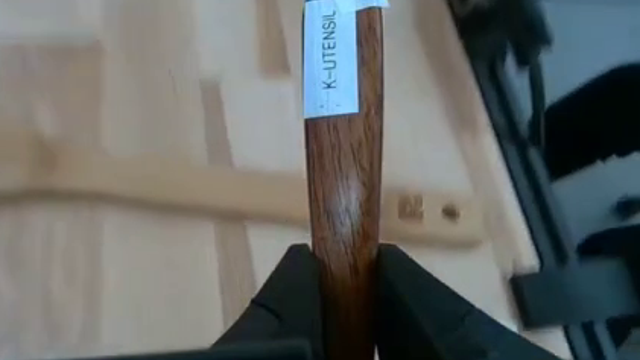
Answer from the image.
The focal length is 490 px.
[INFO] depth to pixel (x=602, y=341): 21 centimeters
[INFO] pixel (x=75, y=224) range from camera: 19 centimeters
[INFO] Distance (the dark brown handle at pixel (x=344, y=166), pixel (x=624, y=28)): 188 centimeters
[INFO] the dark brown handle at pixel (x=344, y=166) vs pixel (x=624, y=28) farther: pixel (x=624, y=28)
[INFO] farther item, pixel (x=453, y=66) vs pixel (x=359, y=219): pixel (x=453, y=66)
